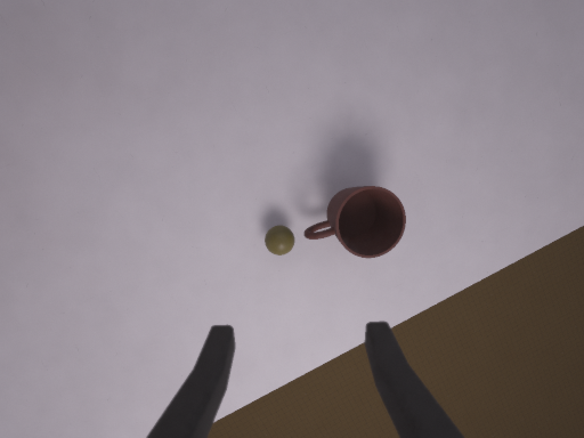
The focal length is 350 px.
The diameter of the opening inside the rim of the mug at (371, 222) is 3 inches.
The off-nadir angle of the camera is 13 deg.
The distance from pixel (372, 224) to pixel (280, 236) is 6 inches.
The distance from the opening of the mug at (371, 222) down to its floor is 3 inches.
